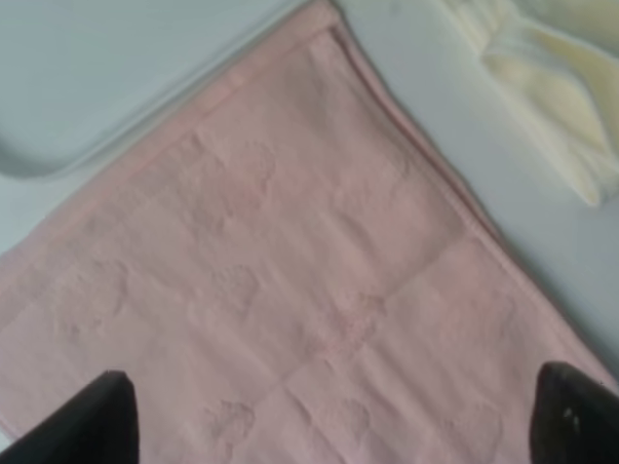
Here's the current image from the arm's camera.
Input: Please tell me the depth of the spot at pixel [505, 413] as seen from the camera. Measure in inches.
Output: Estimated at 12.4 in.
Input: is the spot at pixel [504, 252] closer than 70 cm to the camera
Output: Yes.
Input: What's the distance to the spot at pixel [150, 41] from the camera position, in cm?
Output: Around 28.9 cm.
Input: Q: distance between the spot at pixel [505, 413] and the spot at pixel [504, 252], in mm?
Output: 81 mm or so.
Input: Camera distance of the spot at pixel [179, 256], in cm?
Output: The depth is 29.8 cm.
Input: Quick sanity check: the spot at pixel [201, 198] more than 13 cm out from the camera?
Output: Yes.
